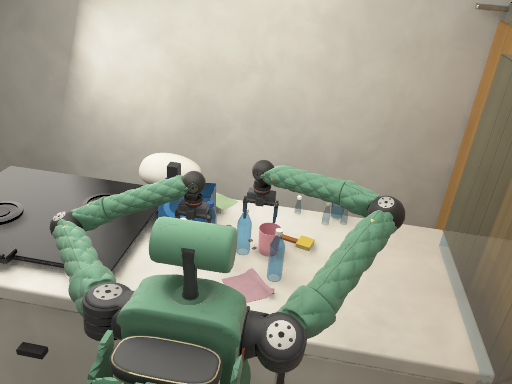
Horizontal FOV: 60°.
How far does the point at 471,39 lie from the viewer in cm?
267.8

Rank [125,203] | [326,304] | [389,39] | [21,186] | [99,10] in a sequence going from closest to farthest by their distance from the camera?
[326,304] < [125,203] < [21,186] < [389,39] < [99,10]

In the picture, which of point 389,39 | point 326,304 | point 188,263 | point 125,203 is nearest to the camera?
point 188,263

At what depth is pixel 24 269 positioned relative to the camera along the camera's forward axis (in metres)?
1.96

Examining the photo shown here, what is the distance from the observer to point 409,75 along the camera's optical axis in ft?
9.30

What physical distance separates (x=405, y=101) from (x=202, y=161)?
1503 mm

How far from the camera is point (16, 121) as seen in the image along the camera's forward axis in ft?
11.47

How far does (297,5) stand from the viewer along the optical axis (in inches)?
108.50

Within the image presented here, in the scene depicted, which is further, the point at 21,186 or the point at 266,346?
the point at 21,186

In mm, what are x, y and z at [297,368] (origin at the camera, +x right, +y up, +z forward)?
(172, -731, 1847)

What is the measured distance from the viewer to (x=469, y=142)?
2757mm

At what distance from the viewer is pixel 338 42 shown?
110.84 inches

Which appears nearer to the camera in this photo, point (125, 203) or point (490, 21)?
point (125, 203)

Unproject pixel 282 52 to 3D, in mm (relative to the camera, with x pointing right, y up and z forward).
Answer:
(173, 909, 2903)

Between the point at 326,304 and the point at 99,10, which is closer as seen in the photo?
the point at 326,304

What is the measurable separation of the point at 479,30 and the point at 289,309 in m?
2.31

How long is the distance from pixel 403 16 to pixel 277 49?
2.591 feet

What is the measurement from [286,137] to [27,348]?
2.04 metres

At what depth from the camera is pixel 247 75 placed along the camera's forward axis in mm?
3013

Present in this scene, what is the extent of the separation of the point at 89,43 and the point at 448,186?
2.67 m

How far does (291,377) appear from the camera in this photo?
187.8 cm

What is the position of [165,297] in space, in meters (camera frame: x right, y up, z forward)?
(-0.220, -0.256, 1.082)

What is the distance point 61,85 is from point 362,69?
2160 mm
